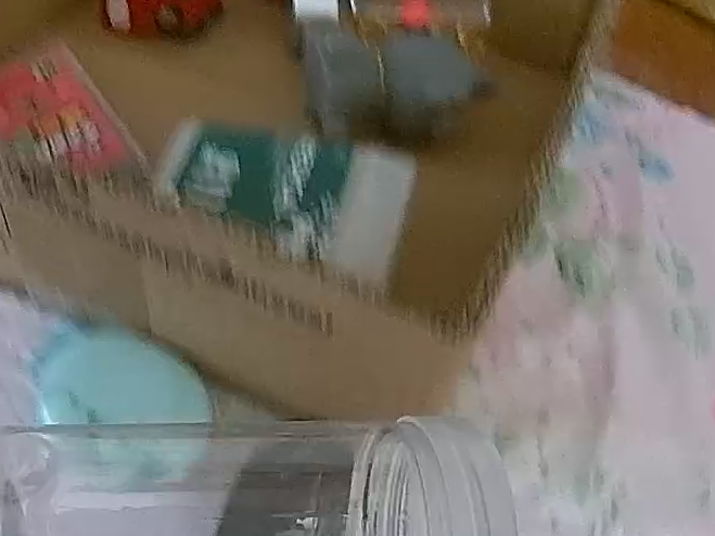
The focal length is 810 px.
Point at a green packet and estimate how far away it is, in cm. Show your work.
Location: (332, 200)
Edges: (165, 153), (403, 224)
Apparent size = √((403 − 165)² + (224 − 153)²) = 248 px
Actual size ≈ 8.3 cm
Depth = focal length × actual size / apparent size = 810 × 8.3 / 248 = 27.1 cm
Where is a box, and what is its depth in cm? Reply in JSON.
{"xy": [303, 337], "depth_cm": 22.9}
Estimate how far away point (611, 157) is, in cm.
35.6
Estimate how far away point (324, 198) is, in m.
0.25
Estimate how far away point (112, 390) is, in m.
0.25
